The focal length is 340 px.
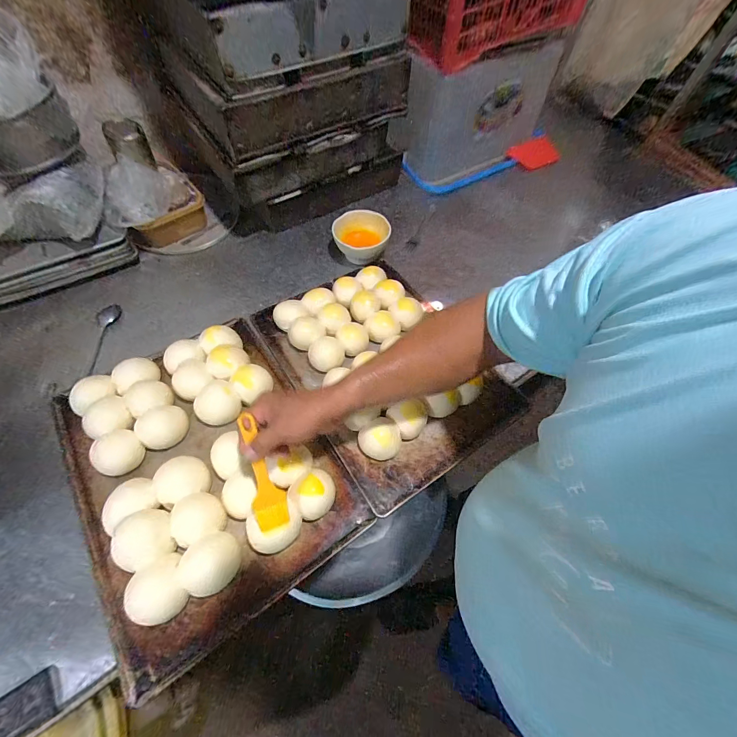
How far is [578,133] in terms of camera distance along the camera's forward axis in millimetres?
1108

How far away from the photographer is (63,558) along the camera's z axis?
0.439m

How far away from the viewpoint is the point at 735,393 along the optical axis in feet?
0.538

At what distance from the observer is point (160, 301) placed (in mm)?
685

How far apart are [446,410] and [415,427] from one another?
7.1cm

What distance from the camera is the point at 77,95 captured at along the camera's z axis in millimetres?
665

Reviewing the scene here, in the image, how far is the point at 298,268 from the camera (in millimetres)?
768

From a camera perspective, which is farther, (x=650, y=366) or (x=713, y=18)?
(x=713, y=18)

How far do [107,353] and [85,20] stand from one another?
594 mm

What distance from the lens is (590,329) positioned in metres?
0.261

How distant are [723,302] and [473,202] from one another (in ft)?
2.892

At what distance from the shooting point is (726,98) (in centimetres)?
115.5

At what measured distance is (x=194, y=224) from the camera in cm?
77.6

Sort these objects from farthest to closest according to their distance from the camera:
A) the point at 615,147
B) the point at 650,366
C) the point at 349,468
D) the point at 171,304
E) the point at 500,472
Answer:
the point at 615,147 → the point at 171,304 → the point at 349,468 → the point at 500,472 → the point at 650,366

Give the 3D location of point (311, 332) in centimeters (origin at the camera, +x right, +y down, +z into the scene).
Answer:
(-10.6, -6.7, 62.1)

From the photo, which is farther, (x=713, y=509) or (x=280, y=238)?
(x=280, y=238)

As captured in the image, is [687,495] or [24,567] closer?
[687,495]

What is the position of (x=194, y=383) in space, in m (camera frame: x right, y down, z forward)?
(-0.284, 0.024, 0.551)

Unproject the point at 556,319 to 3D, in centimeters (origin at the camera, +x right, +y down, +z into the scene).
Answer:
(16.7, -4.3, 29.9)

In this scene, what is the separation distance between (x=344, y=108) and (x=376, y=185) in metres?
0.254

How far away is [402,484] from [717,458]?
1.238 feet

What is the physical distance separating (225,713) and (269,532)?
0.950 metres

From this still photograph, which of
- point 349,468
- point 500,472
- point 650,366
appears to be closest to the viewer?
point 650,366
